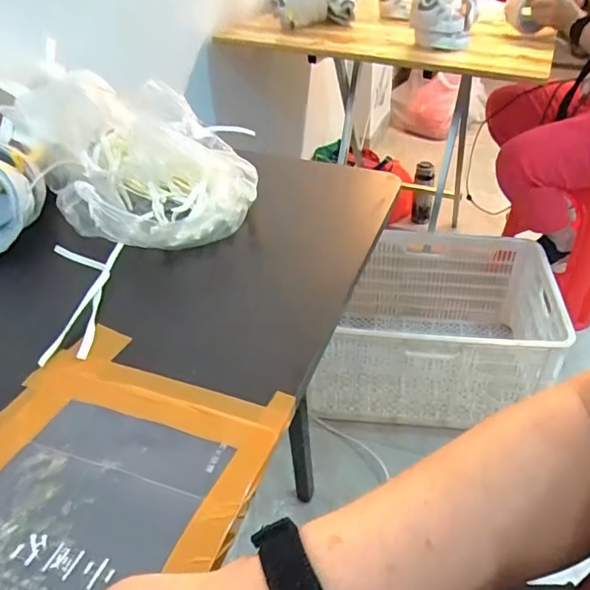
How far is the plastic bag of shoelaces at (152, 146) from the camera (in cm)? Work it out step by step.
Edge pixels: (30, 130), (256, 170)
Physical size: about 25.8 cm
Apparent size = sqrt((256 - 30)^2 + (170 - 130)^2) = 230 px
Focal length: about 500 px
Distance = focal length * physical size / apparent size = 500 * 25.8 / 230 = 56.1 cm
